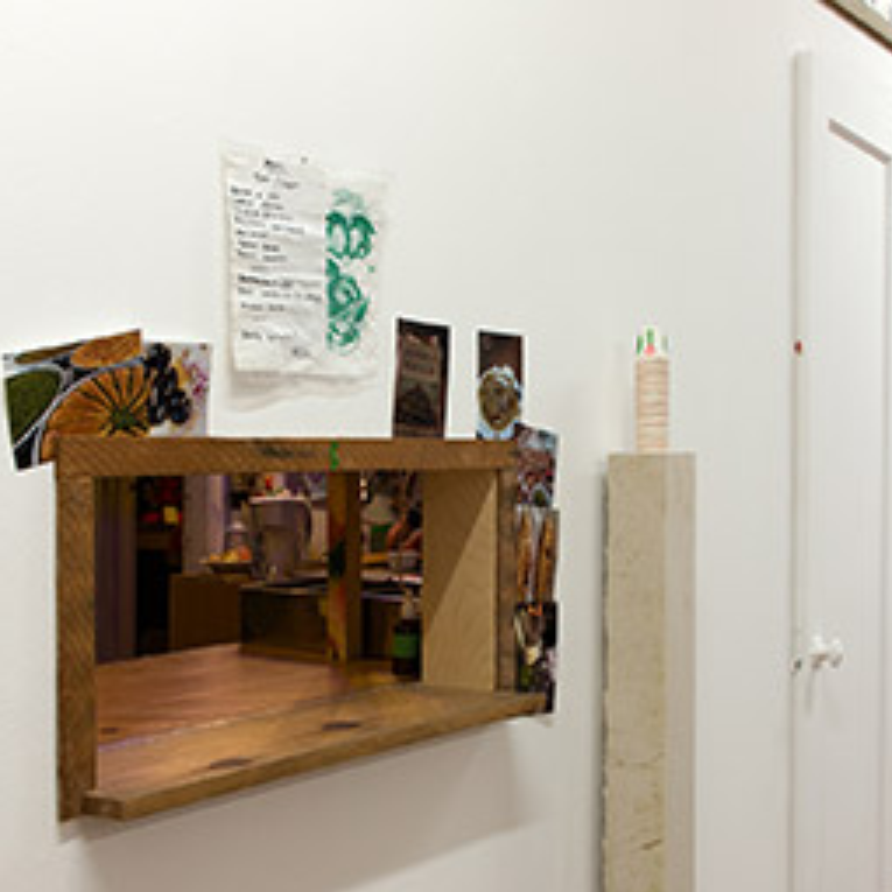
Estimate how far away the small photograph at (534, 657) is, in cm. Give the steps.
Endpoints: (545, 601), (545, 713)
Actual size: about 14.8 cm
Size in pixels = 713 - 601 = 112 px
Focal length: about 1470 px
Distance = focal length * actual size / size in pixels = 1470 * 14.8 / 112 = 194.2 cm
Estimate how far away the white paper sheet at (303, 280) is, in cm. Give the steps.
Endpoints: (303, 158), (303, 378)
Actual size: about 23.8 cm
Size in pixels = 378 - 158 = 220 px
Distance = focal length * actual size / size in pixels = 1470 * 23.8 / 220 = 159.0 cm
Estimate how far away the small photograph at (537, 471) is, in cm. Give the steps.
Endpoints: (537, 426), (532, 507)
Actual size: about 10.9 cm
Size in pixels = sqrt((537 - 532)^2 + (507 - 426)^2) = 81 px
Distance = focal length * actual size / size in pixels = 1470 * 10.9 / 81 = 197.8 cm
